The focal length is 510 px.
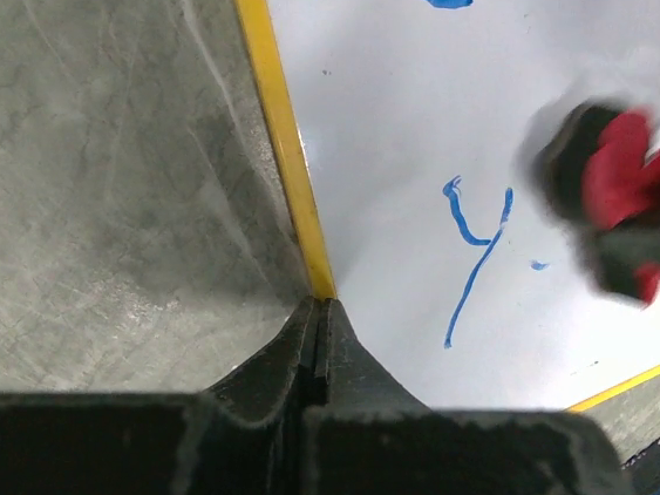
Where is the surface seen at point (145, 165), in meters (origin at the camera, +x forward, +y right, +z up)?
(0.119, -0.043, 0.019)

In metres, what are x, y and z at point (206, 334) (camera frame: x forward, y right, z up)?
(0.149, -0.036, -0.026)

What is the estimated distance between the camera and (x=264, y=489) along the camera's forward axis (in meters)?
0.054

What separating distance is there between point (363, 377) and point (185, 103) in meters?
0.073

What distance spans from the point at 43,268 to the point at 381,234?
8.8cm

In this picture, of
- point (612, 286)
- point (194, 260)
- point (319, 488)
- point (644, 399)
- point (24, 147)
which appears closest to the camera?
point (319, 488)

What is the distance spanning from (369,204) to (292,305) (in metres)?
0.039

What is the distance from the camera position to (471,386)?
0.650 feet

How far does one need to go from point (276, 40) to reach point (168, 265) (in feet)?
0.206

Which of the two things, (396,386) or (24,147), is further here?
(24,147)

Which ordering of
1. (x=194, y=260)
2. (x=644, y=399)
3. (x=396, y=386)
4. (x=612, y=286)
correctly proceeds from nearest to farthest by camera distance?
(x=396, y=386) < (x=194, y=260) < (x=612, y=286) < (x=644, y=399)

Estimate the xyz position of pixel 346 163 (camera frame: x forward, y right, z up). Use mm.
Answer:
(132, 4, 22)

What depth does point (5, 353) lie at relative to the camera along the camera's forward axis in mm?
132

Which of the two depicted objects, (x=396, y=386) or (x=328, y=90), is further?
(x=328, y=90)

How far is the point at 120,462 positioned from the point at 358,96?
0.107 metres

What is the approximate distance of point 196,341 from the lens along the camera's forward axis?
0.490 ft

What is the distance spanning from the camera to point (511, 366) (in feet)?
0.657

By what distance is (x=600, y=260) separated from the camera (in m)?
0.164

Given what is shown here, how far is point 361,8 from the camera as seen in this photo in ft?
0.374

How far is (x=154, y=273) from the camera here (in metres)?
0.134

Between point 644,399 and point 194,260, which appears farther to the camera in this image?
point 644,399

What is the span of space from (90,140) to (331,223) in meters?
0.062

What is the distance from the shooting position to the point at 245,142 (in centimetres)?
12.4
